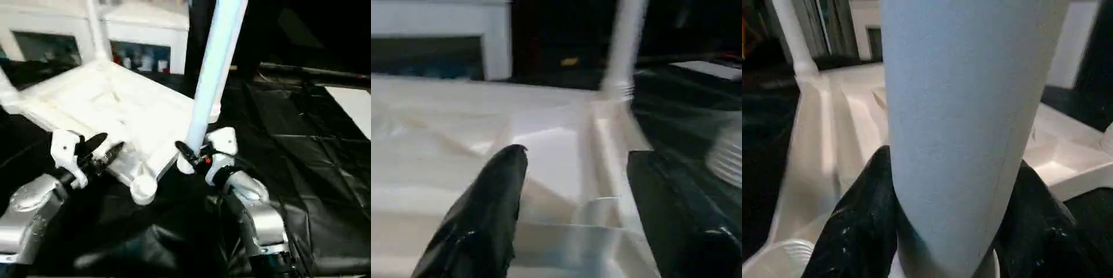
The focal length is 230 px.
The point at (1093,269) and the point at (792,37): which is further from the camera?
the point at (792,37)
How much distance separates the camera from the leg at pixel (968,116)? I need it in inches.
2.0 inches
How far into the scene is the point at (1055,166), counting from the camera? I need it in inches.
10.6 inches
What is the distance between the leg at pixel (968,116) and the point at (964,195), measured point to point? I need it in inches.
0.9 inches
